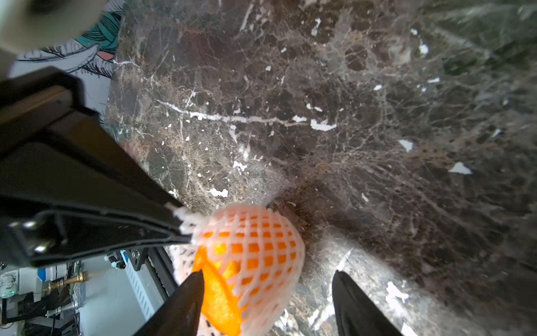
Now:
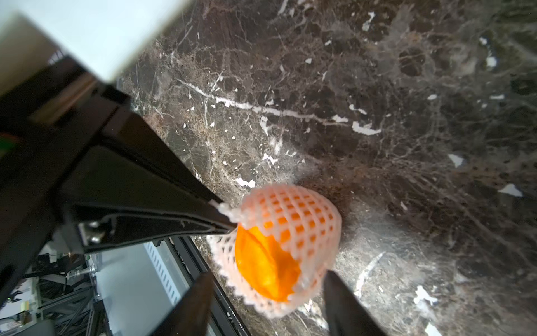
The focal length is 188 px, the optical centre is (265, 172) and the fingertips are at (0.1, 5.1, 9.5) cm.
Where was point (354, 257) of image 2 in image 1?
[324, 258]
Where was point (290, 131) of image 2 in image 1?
[256, 136]
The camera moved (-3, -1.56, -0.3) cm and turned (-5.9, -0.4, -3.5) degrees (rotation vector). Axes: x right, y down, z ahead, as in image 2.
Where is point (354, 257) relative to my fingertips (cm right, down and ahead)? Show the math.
In image 1: (324, 258)
Lens distortion: small
With the camera's turn undone = (324, 258) rotated by (5.9, 0.4, 3.5) degrees = (318, 239)
Shift in x = 318 - 354 = -36 px
Pixels from centre = 318 - 265 = 53 px
Depth = (focal length * move right - pixels from centre * move ahead) / shift = (188 * (-3) - 53 * (-0.3)) / (-36) = (-564 - (-15.9)) / (-36) = -548.1 / (-36) = 15.2 cm
Right of the camera: about 7.2 cm
Down from the camera: about 6.4 cm
From the fingertips = (right, down, depth) - fingertips = (7.2, 6.4, 15.2) - (0.1, 5.1, 9.5) = (7.1, 1.3, 5.7) cm
Between the fingers? no
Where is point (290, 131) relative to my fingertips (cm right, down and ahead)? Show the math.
In image 1: (256, 136)
Lens distortion: small
With the camera's turn undone = (256, 136) rotated by (5.9, 0.4, 3.5) degrees = (260, 115)
Shift in x = 260 - 290 = -30 px
Pixels from centre = 260 - 265 = -5 px
Depth = (focal length * move right - pixels from centre * move ahead) / shift = (188 * (-3) - (-5) * (-0.3)) / (-30) = (-564 - 1.5) / (-30) = -565.5 / (-30) = 18.9 cm
Right of the camera: about 2.4 cm
Down from the camera: about -3.9 cm
From the fingertips = (right, down, depth) - fingertips = (2.4, -3.9, 18.9) - (0.1, 5.1, 9.5) = (2.3, -9.0, 9.4) cm
Between the fingers? no
